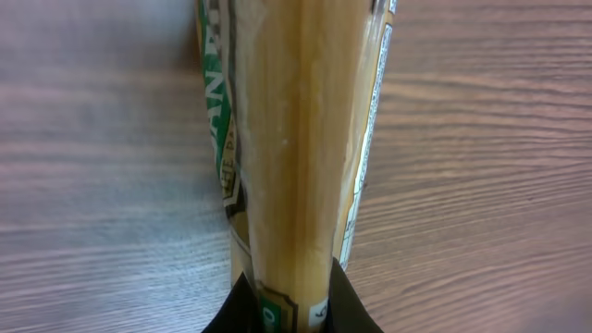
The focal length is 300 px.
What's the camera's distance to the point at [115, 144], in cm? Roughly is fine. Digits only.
15
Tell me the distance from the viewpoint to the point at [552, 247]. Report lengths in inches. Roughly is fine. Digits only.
11
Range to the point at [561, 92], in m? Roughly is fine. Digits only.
0.23
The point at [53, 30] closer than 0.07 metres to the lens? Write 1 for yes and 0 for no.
0
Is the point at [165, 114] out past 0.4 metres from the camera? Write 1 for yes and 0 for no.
0
